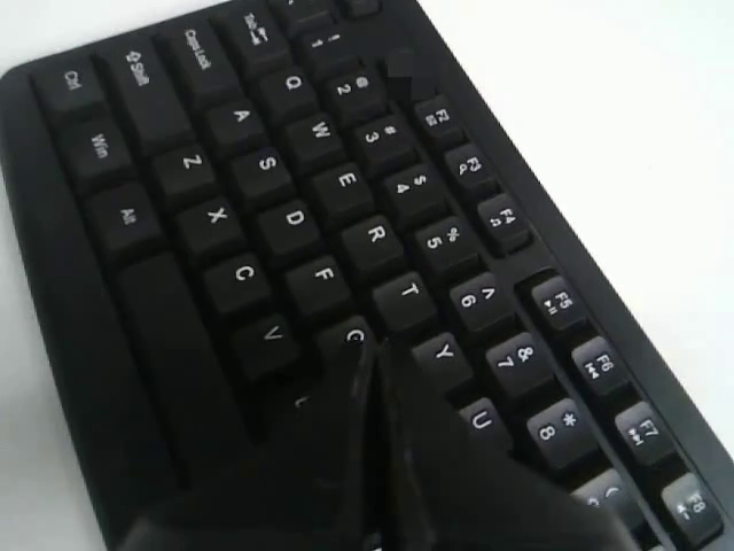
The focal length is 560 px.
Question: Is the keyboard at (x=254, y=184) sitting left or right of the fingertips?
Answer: left

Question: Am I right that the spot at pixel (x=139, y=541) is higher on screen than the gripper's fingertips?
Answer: no

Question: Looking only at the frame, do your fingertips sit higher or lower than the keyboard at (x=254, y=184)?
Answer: lower

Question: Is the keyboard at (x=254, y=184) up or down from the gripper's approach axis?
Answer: up

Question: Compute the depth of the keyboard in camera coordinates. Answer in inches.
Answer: 6.3

